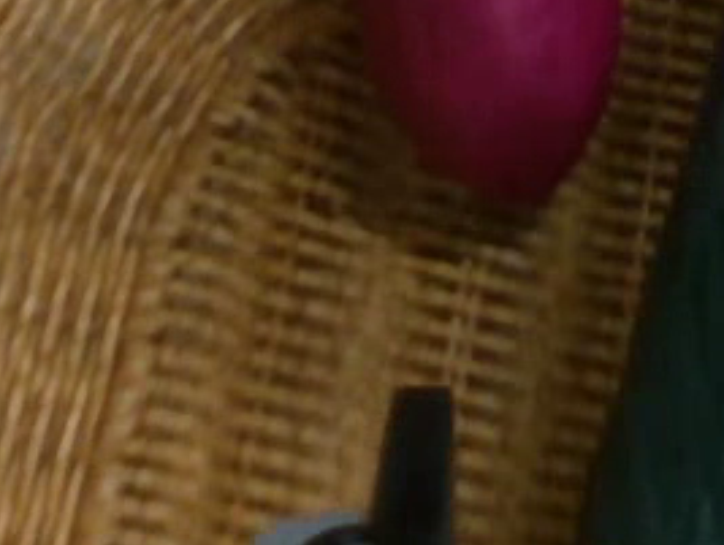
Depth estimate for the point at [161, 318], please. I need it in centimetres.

30.6 centimetres or so.

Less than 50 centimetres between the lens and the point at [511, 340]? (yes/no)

yes

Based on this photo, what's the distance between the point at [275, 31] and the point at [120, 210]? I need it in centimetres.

Looks like 4.5 centimetres.

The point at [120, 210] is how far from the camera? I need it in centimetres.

Maybe 30.9 centimetres.

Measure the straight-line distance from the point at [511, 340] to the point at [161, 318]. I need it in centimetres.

Roughly 6.4 centimetres.

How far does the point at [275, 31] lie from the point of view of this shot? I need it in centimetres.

It's about 31.6 centimetres away.

